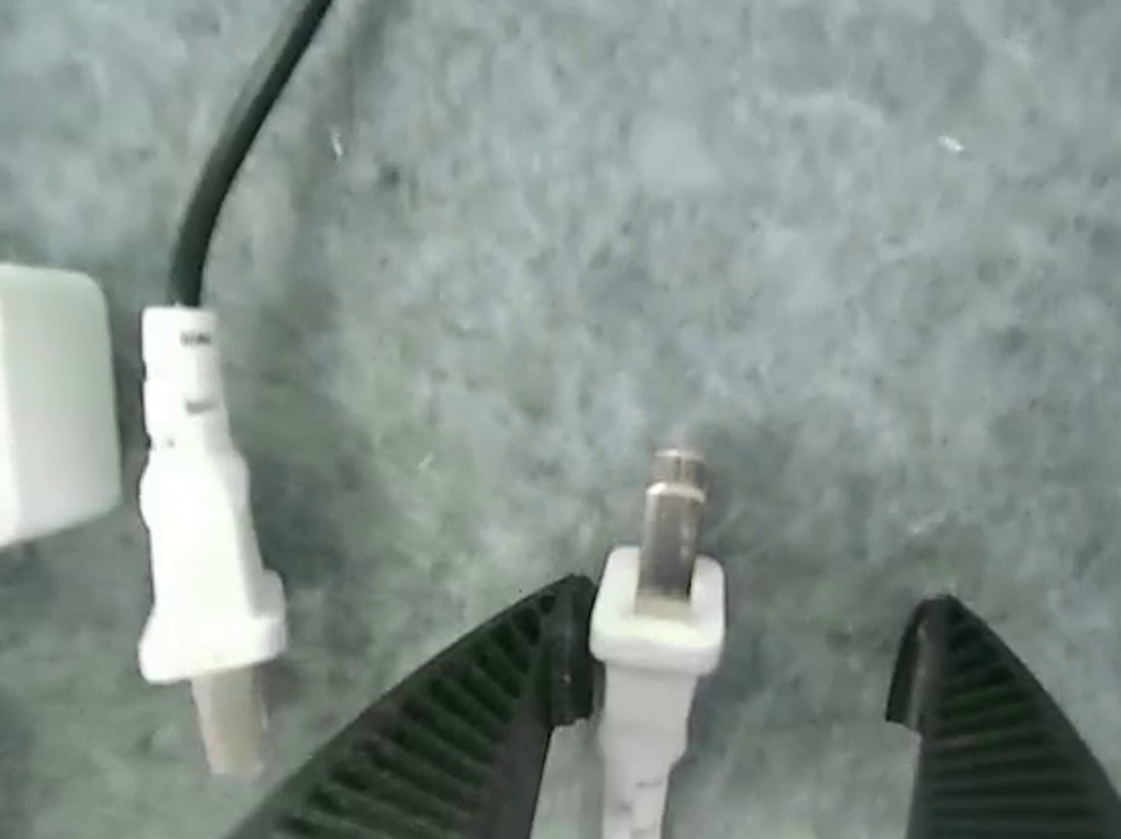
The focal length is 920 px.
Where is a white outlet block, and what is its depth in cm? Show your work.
Position in the image: (45, 424)
Edges: (61, 269), (61, 530)
Size in the image = 530 - 269 = 261 px
Physical size ≈ 2.9 cm
Depth = focal length * physical size / size in the image = 920 * 2.9 / 261 = 10.2 cm
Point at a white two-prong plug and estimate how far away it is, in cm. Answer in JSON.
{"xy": [653, 626], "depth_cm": 10.2}
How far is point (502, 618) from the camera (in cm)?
11.3
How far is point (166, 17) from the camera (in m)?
0.11
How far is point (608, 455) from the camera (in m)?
0.12
